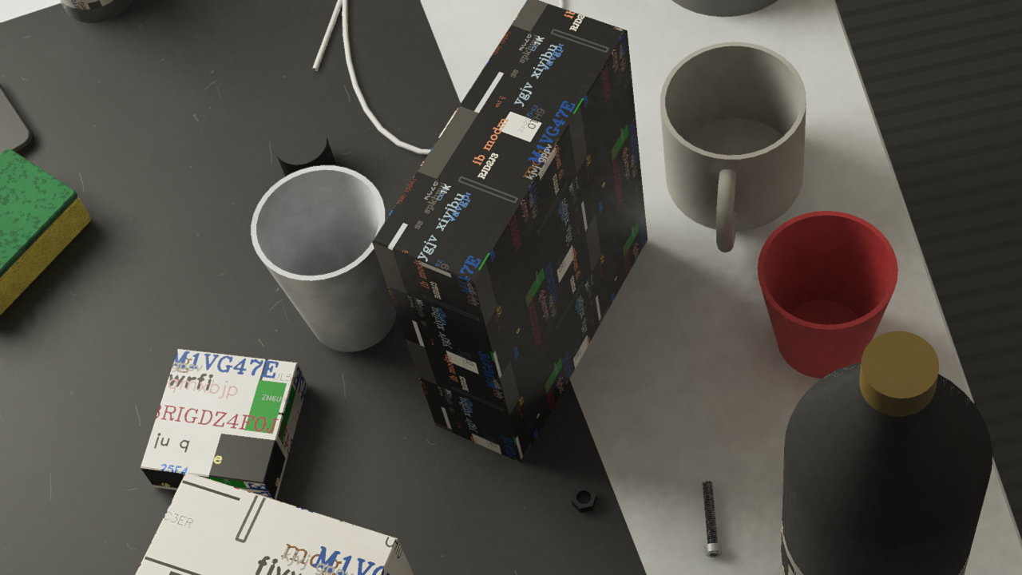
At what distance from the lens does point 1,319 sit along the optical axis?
1139mm

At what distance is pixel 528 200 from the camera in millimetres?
894

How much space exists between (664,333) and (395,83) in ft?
0.87

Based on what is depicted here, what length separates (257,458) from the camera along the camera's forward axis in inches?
40.71

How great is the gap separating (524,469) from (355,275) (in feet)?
0.50

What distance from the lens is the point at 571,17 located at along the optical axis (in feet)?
3.09

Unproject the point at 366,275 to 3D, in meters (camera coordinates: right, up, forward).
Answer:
(-0.082, 0.007, 1.020)

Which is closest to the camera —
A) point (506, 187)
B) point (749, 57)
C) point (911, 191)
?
point (506, 187)

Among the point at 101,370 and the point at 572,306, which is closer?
the point at 572,306

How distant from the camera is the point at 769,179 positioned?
1.07 meters

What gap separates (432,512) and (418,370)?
3.57 inches

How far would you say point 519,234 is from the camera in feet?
2.95

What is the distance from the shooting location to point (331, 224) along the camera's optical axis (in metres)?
1.08

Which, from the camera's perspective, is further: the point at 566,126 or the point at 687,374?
the point at 687,374

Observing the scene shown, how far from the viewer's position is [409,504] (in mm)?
1040

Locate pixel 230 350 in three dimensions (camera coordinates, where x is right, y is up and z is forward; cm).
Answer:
(-17.3, -3.9, 110.7)

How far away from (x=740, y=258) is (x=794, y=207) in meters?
0.05
